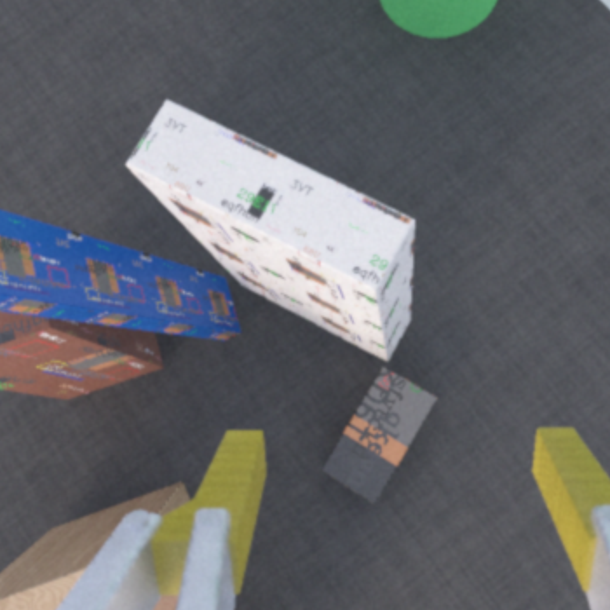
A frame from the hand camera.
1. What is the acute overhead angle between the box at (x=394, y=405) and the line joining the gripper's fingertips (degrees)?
58
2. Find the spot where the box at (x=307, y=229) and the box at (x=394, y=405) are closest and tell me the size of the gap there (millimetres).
6
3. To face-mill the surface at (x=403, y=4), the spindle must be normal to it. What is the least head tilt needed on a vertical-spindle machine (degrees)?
90
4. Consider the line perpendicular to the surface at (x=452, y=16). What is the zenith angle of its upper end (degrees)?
90
